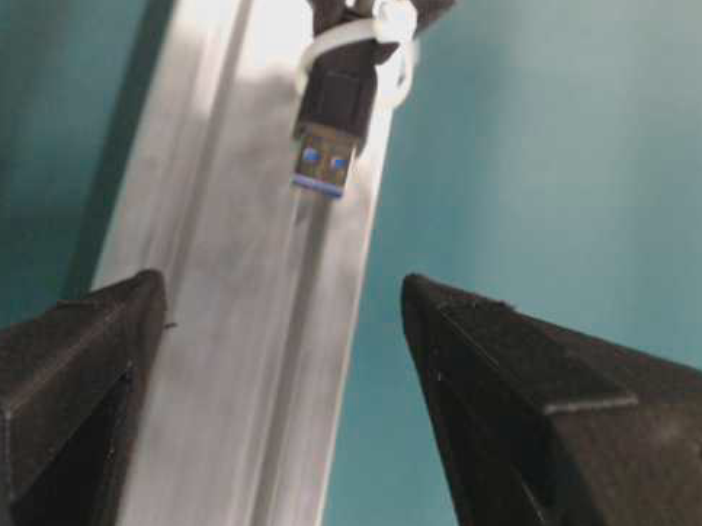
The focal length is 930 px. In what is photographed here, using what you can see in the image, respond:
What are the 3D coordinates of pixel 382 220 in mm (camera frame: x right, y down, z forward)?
(9, -12, 250)

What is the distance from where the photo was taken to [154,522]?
0.196 metres

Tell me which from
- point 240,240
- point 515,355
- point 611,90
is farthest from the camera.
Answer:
point 611,90

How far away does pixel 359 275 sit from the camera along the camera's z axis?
0.223 metres

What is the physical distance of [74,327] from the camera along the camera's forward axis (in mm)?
113

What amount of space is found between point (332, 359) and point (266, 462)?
2.8 centimetres

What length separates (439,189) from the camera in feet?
0.842

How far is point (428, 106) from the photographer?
10.45 inches

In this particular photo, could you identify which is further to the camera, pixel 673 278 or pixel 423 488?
pixel 673 278

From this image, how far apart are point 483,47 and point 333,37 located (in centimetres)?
8.6

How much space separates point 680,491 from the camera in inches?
2.99

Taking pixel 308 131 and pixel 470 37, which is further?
pixel 470 37

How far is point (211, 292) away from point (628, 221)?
12.5cm

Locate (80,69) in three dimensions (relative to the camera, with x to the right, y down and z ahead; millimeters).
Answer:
(-73, -52, 246)

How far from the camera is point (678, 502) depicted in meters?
0.075

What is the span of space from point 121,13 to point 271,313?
100 millimetres

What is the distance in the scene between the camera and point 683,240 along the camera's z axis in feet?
0.885

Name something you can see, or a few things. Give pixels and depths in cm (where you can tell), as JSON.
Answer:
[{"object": "rail", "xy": [241, 385], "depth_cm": 20.9}, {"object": "ring", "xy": [372, 42]}]
